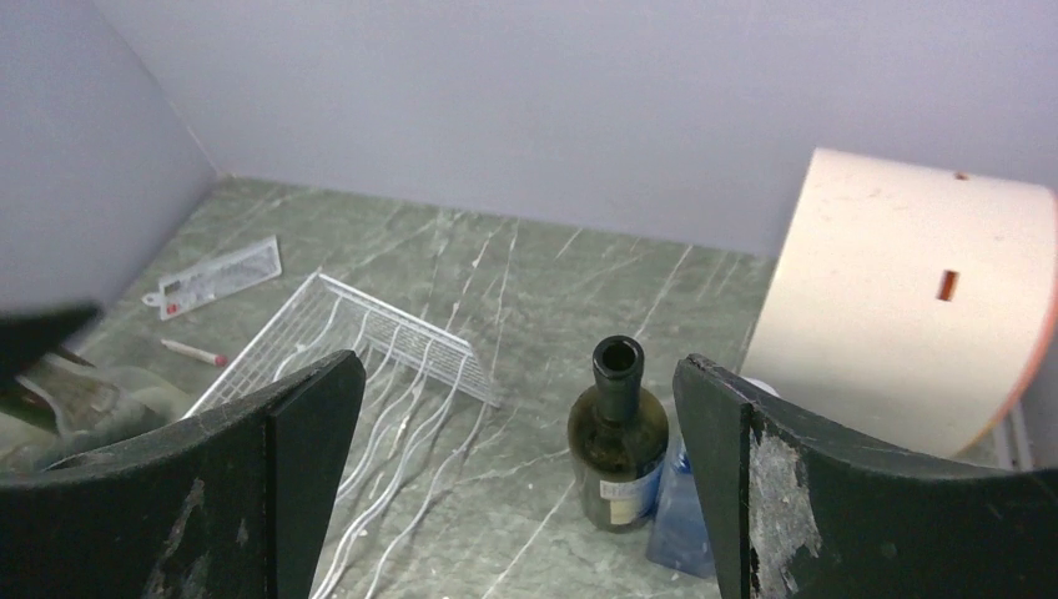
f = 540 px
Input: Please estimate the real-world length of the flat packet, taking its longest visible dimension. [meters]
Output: 0.196 metres
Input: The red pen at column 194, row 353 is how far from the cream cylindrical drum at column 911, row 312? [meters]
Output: 0.786 metres
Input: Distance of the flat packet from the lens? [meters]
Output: 0.780 metres
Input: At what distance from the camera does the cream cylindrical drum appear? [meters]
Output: 0.373 metres
